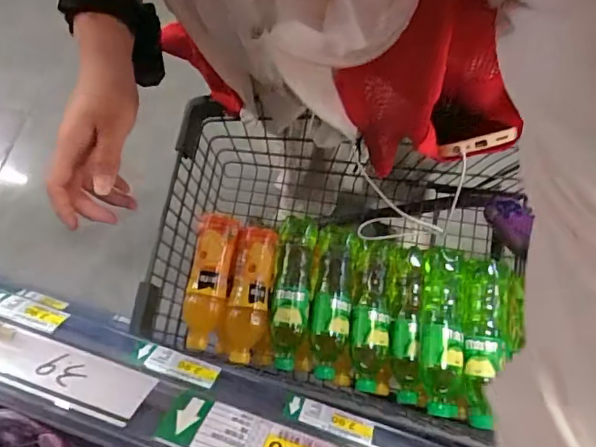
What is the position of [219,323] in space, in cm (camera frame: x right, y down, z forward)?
(-11.8, 15.0, 78.5)

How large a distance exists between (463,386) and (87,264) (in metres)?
1.046

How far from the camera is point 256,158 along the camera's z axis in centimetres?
90.1

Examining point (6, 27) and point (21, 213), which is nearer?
point (21, 213)

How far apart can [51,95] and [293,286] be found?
1166 mm

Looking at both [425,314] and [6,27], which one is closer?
[425,314]

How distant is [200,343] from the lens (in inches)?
30.68

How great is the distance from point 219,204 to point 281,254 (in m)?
0.174

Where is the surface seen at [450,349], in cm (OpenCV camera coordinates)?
(21.2, 17.5, 73.0)

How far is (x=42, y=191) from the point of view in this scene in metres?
1.416

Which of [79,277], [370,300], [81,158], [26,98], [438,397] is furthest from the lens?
[26,98]

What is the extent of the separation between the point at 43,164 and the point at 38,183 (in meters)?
0.078

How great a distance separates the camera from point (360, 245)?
84.0cm

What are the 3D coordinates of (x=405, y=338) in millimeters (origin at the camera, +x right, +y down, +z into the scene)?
(163, 174, 791)

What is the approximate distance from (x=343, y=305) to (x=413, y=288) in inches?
4.61

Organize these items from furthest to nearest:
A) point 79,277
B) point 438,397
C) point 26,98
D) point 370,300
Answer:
1. point 26,98
2. point 79,277
3. point 370,300
4. point 438,397

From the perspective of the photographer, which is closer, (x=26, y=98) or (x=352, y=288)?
(x=352, y=288)

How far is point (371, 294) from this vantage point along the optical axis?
81.1 centimetres

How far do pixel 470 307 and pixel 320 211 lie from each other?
310 mm

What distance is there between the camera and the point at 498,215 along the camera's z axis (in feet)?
2.955

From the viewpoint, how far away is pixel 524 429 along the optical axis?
120 mm

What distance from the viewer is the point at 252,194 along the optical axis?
0.941 meters

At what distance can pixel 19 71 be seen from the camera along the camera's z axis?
64.40 inches
